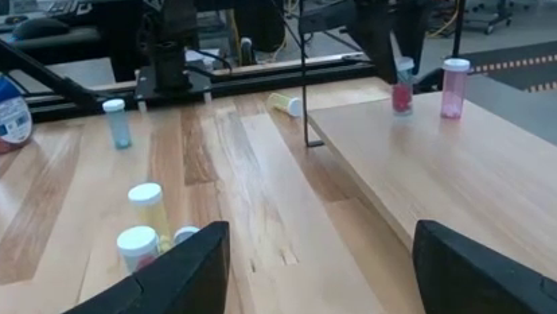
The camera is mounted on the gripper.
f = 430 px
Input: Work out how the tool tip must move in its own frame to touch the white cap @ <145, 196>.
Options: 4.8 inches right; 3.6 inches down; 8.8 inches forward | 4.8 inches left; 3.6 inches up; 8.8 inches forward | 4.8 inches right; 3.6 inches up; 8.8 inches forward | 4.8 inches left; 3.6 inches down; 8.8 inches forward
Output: 4.8 inches left; 3.6 inches down; 8.8 inches forward
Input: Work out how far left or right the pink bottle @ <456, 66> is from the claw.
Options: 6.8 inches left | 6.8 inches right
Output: 6.8 inches right
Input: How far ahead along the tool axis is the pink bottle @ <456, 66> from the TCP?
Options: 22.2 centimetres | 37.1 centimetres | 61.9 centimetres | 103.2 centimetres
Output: 37.1 centimetres
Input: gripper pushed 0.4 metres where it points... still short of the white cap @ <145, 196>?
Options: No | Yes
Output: No
